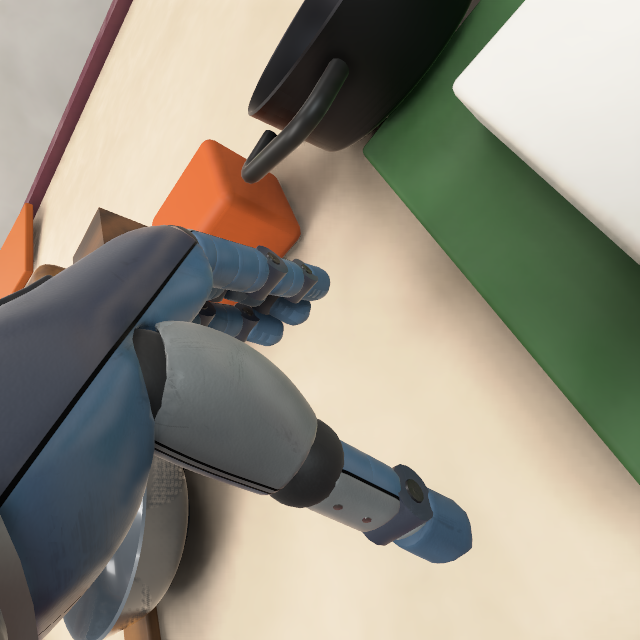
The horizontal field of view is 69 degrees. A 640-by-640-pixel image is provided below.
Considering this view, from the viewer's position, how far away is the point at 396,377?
0.804ft

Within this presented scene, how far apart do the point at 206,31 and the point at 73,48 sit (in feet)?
5.71

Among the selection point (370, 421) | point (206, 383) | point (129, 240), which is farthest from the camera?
point (370, 421)

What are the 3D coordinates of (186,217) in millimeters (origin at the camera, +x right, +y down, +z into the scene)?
(-93, -71, 320)

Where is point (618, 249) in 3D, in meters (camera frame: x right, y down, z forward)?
(0.098, -0.023, 0.152)

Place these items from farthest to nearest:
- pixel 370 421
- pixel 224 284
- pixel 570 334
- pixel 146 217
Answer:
pixel 146 217
pixel 370 421
pixel 570 334
pixel 224 284

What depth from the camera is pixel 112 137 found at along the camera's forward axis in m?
0.81

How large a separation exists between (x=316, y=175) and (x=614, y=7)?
22.1cm

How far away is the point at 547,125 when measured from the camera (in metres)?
0.15

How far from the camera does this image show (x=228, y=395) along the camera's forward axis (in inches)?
3.14

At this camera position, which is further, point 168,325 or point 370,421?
point 370,421

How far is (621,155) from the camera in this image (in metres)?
0.13

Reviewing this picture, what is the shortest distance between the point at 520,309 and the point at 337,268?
147mm

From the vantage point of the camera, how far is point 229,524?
315 mm

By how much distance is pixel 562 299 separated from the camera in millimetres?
160

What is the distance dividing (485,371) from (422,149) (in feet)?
0.36

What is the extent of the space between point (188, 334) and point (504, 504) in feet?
0.54

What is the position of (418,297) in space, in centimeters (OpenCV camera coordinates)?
(5.3, -1.2, 24.8)

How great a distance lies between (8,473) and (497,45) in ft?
0.65

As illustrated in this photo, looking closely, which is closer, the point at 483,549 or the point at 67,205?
the point at 483,549

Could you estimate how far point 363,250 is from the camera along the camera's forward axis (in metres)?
0.29

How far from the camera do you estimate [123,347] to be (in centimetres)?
7.3

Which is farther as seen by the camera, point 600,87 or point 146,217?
point 146,217
